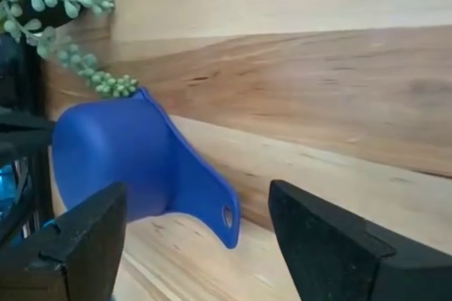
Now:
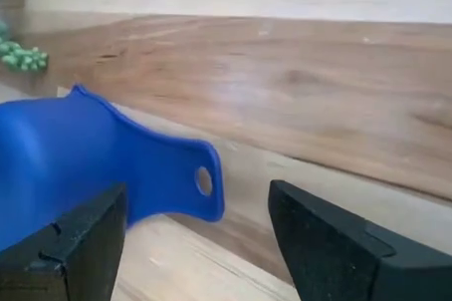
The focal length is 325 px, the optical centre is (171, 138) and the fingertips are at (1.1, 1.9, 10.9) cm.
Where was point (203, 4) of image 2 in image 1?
[304, 21]
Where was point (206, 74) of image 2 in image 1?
[311, 90]
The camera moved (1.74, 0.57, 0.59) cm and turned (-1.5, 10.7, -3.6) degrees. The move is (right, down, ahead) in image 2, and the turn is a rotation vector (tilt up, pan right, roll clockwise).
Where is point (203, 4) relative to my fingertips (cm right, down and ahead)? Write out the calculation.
In image 1: (304, 21)
Lens distortion: small
With the camera's turn undone = (304, 21) rotated by (1.5, -10.7, 3.6) degrees = (245, 25)
Parallax in x = 245 - 203 = 42 px
Pixels from centre = 245 - 171 = 74 px
Depth = (focal length · move right - pixels from centre · move ahead) / parallax = (325 · 1.74 - 74 · 0.59) / 42 = (565.5 - 43.66) / 42 = 521.84 / 42 = 12.4 cm
Right of the camera = (x - centre x) · depth / focal length = (203 - 171) · 12.4 / 325 = 1.2 cm
Down from the camera = (y - centre y) · depth / focal length = (4 - 138) · 12.4 / 325 = -5.1 cm
Offset = (right, down, depth) - fingertips = (1.2, -5.1, 12.4) - (1.1, 1.9, 10.9) = (0.1, -7.0, 1.5) cm
Between the fingers? no
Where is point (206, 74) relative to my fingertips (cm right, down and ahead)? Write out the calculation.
In image 1: (311, 90)
Lens distortion: small
With the camera's turn undone = (311, 90) rotated by (1.5, -10.7, 3.6) degrees = (247, 91)
Parallax in x = 247 - 206 = 41 px
Pixels from centre = 247 - 171 = 76 px
Depth = (focal length · move right - pixels from centre · move ahead) / parallax = (325 · 1.74 - 76 · 0.59) / 41 = (565.5 - 44.84) / 41 = 520.66 / 41 = 12.7 cm
Right of the camera = (x - centre x) · depth / focal length = (206 - 171) · 12.7 / 325 = 1.4 cm
Down from the camera = (y - centre y) · depth / focal length = (74 - 138) · 12.7 / 325 = -2.5 cm
Offset = (right, down, depth) - fingertips = (1.4, -2.5, 12.7) - (1.1, 1.9, 10.9) = (0.3, -4.4, 1.8) cm
Between the fingers? no
